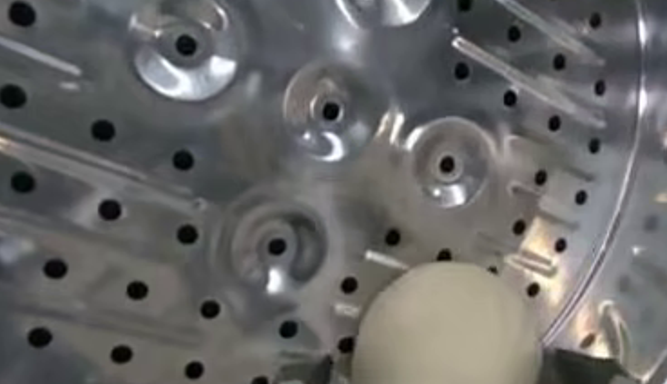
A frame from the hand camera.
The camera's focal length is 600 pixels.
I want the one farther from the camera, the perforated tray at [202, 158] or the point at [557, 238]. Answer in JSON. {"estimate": "point at [557, 238]"}
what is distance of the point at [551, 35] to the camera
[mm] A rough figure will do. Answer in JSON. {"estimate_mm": 237}
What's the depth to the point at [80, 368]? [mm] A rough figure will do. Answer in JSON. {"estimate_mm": 204}
